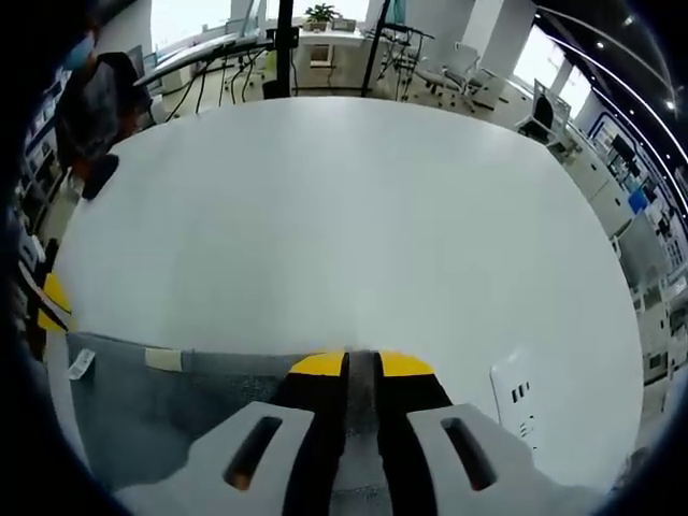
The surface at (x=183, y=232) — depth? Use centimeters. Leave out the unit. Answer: 16.7
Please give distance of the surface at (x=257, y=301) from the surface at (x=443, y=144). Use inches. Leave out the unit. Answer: 12.8
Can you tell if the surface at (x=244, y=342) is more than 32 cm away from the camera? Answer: No.
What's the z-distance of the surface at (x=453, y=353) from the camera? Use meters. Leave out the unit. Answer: 0.149
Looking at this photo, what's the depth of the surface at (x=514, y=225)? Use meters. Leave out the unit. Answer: 0.235
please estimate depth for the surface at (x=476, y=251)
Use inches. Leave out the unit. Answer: 8.0
